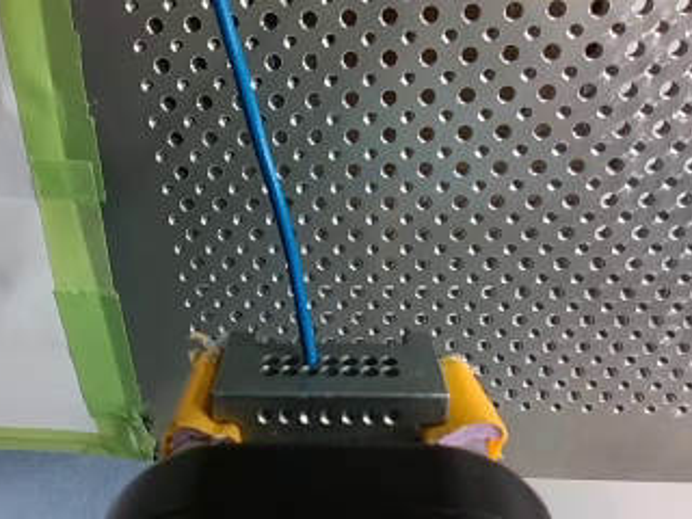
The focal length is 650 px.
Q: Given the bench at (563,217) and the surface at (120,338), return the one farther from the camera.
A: The surface at (120,338) is deeper.
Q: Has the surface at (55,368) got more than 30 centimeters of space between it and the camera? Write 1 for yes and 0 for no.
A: 1
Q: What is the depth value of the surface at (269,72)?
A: 33.6 centimeters, roughly.
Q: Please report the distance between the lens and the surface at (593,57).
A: 32.3 centimeters from the camera.
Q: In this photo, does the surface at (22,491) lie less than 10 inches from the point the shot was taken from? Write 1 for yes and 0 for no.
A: 0
